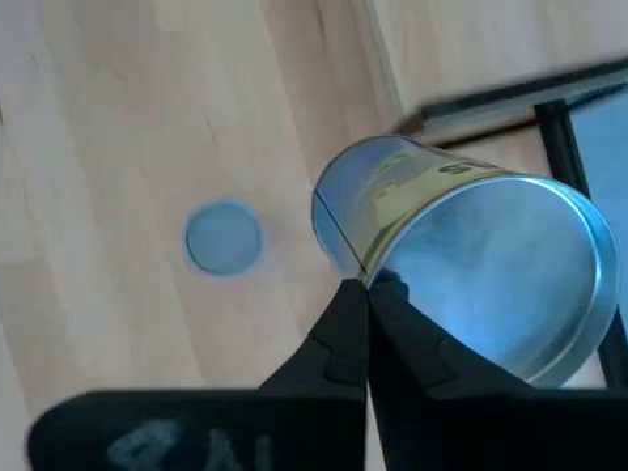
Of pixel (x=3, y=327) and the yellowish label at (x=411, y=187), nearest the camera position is the yellowish label at (x=411, y=187).
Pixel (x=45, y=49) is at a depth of 14.0 in.
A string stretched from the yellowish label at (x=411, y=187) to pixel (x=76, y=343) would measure 13.8 in.
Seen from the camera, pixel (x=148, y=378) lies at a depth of 14.4 in.
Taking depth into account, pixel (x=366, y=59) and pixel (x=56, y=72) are 10.9 in apart.
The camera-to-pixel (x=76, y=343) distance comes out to 14.0 in.
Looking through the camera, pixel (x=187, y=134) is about 14.7 in away.
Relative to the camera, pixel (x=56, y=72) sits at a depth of 14.1 in.
